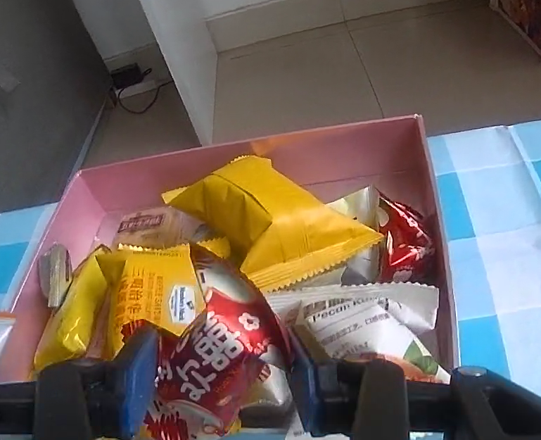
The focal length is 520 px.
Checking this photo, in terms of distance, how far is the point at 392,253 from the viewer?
0.852 ft

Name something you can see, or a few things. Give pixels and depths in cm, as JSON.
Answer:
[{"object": "red snack pack", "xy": [218, 366], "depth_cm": 13.3}]

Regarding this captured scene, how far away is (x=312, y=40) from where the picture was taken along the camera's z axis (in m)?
1.18

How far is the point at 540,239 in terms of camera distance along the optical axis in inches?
11.11

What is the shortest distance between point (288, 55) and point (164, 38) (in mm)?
412

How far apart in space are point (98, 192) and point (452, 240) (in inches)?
10.08

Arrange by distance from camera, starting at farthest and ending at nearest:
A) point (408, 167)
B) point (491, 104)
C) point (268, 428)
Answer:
point (491, 104)
point (408, 167)
point (268, 428)

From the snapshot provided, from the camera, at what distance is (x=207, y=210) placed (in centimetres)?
29.4

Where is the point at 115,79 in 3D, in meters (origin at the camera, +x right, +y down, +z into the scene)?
(-0.368, -0.337, 1.188)

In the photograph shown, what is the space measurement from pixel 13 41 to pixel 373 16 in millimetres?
830

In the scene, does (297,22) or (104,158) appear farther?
(297,22)

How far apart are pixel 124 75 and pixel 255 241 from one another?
3.469 feet

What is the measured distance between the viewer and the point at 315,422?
10.0 centimetres

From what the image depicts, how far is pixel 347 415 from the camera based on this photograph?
0.10 metres

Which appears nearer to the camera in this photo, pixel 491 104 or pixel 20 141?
pixel 20 141

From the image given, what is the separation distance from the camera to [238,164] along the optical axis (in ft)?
0.98

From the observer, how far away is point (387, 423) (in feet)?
0.25

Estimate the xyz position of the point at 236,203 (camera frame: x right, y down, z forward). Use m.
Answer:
(-0.017, -0.009, 0.270)
